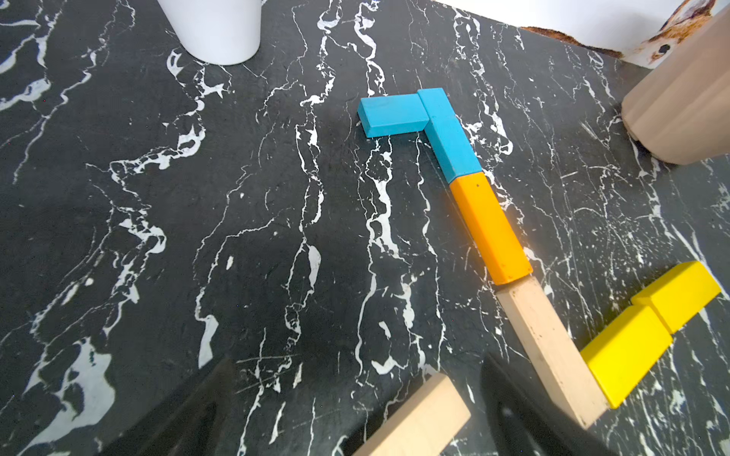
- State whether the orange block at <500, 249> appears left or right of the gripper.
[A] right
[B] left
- [A]
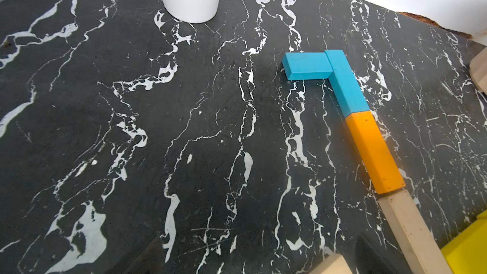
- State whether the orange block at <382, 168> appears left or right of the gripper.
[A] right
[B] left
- [A]
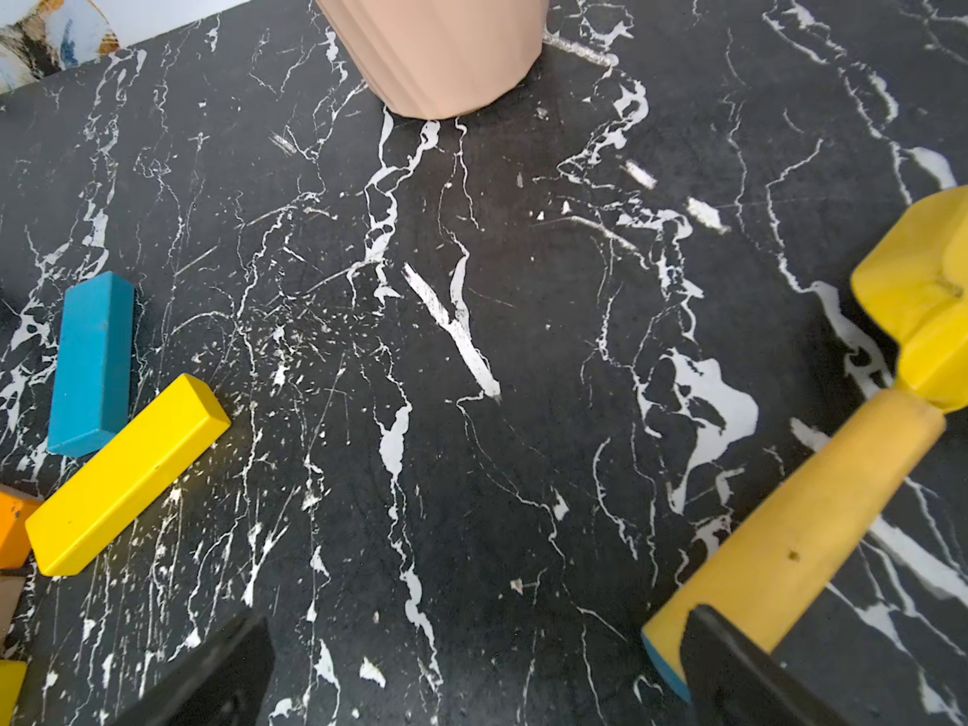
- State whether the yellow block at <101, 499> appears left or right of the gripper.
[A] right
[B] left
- [B]
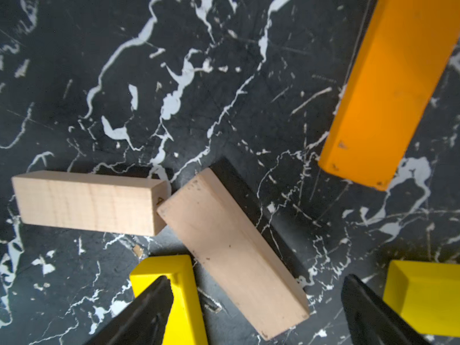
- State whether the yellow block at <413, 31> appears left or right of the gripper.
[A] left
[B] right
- [B]
